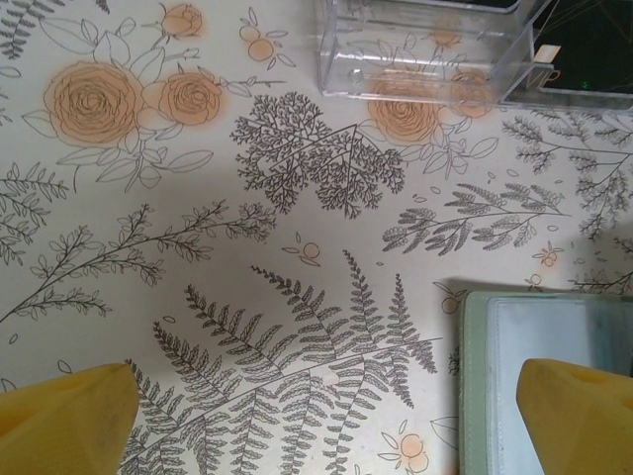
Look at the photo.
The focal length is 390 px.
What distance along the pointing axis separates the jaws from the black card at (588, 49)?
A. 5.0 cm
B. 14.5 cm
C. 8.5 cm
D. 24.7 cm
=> B. 14.5 cm
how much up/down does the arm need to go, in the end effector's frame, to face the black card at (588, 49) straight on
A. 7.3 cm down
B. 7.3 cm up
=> B. 7.3 cm up
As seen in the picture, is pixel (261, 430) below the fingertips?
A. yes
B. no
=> A. yes
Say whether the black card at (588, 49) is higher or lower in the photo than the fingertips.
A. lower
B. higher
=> B. higher
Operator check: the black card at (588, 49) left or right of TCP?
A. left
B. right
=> B. right
